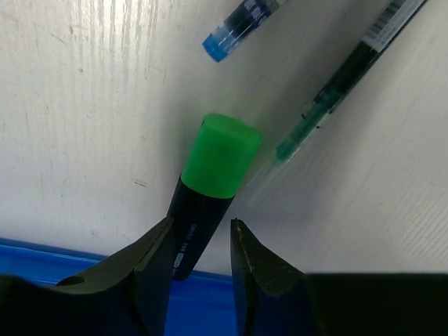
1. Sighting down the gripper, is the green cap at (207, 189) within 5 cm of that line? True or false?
True.
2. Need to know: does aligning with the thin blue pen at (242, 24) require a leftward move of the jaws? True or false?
False.
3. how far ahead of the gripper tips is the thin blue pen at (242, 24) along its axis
0.031 m.
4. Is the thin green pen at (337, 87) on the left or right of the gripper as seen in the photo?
Right.
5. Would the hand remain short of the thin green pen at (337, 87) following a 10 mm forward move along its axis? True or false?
True.
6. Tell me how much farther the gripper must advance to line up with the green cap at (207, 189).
0.006 m.
